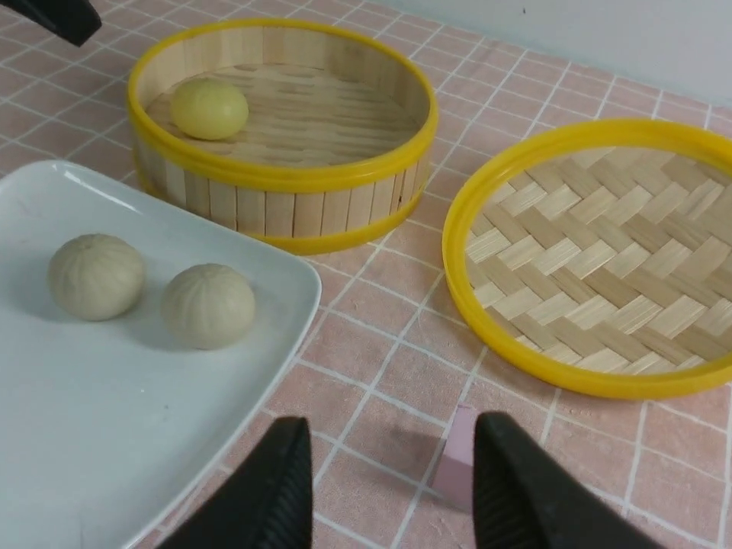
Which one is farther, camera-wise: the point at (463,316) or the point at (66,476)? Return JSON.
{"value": "point at (463,316)"}
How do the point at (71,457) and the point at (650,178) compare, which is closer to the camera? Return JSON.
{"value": "point at (71,457)"}
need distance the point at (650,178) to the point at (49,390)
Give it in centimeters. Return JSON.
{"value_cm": 40.7}
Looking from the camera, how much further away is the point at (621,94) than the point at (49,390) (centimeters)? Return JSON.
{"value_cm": 32.1}
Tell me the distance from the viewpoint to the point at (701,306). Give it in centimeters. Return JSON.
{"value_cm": 42.0}
